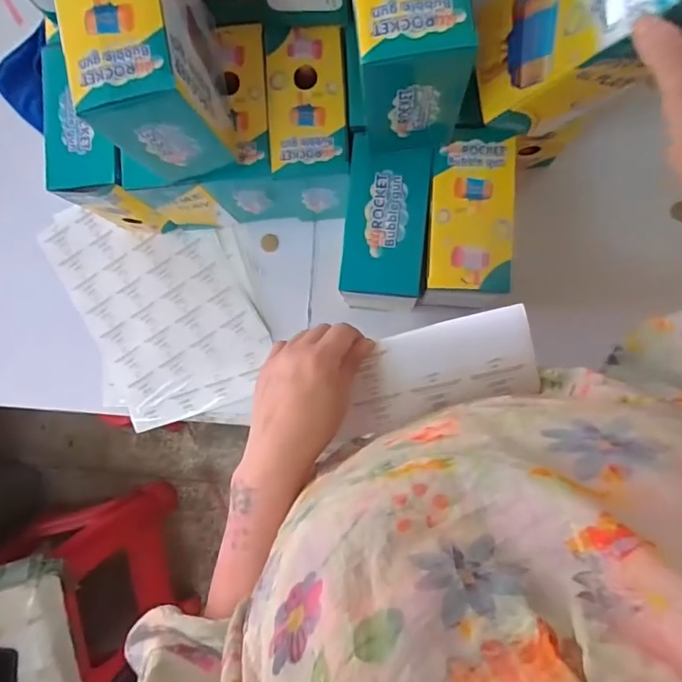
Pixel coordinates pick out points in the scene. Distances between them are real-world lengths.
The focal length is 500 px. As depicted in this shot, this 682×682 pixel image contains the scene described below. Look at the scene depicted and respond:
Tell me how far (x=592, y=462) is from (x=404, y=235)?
315 millimetres

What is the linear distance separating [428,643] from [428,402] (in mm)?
240

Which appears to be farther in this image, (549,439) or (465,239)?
(465,239)

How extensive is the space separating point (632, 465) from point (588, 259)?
0.46 m

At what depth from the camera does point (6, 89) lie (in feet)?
2.38

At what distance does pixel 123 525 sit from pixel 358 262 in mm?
1033

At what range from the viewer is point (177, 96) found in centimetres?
37.8

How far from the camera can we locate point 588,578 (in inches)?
7.85

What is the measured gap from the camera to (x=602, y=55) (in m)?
0.36

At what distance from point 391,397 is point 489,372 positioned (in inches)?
3.23

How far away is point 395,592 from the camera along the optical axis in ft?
0.69

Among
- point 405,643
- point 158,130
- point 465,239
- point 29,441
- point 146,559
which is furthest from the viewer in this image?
point 29,441

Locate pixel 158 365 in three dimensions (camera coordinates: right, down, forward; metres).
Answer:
(-0.253, 0.034, 0.698)

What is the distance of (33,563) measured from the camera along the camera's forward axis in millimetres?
946

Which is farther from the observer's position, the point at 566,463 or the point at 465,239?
the point at 465,239

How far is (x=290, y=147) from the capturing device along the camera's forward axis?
0.51m

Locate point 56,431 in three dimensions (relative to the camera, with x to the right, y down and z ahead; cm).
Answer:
(-84.9, 27.1, 150.1)

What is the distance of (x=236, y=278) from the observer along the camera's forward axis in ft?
2.23

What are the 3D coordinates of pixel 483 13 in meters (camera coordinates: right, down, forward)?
(0.122, -0.281, 0.432)

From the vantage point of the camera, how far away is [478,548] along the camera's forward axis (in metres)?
0.22

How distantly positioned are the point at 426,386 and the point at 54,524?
112.7cm

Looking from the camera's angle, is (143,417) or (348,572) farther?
(143,417)

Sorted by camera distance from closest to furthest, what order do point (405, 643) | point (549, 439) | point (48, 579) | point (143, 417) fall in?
1. point (405, 643)
2. point (549, 439)
3. point (143, 417)
4. point (48, 579)
